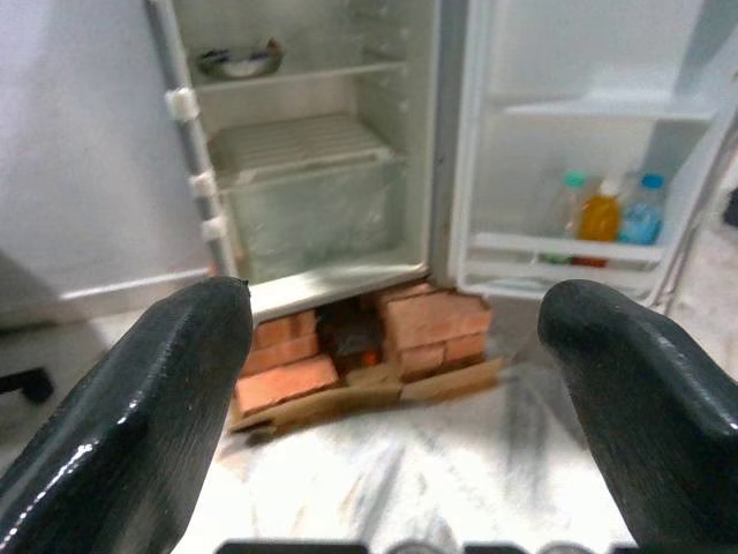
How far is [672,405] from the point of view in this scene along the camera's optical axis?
6.4 cm

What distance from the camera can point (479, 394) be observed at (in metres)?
1.054

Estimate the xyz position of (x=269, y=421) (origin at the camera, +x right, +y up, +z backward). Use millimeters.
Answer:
(-220, -293, -949)

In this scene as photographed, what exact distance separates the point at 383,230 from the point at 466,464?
1.682 ft

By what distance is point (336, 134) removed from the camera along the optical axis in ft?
3.264

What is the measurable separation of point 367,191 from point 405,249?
17.5cm

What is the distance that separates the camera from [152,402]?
61 millimetres

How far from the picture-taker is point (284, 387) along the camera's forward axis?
0.980m

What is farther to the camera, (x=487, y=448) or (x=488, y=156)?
(x=487, y=448)

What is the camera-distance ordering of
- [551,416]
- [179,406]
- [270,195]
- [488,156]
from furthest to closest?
[551,416]
[270,195]
[488,156]
[179,406]

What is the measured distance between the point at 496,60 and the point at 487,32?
7.7 centimetres

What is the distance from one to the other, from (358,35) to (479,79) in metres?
0.268

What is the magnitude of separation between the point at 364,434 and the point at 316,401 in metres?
0.123

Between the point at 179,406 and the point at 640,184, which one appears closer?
the point at 179,406

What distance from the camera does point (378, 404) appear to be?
102.8cm

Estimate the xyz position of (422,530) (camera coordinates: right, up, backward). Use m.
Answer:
(0.079, -0.443, -0.819)

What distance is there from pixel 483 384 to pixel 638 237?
46.6cm

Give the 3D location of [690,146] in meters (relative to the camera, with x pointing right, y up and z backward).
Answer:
(0.483, 0.205, -0.720)

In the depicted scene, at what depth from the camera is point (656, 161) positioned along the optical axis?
0.772 meters

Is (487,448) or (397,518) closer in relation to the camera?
(397,518)

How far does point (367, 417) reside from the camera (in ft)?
3.295

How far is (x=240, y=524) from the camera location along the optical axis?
824 millimetres

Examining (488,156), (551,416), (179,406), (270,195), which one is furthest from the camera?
(551,416)
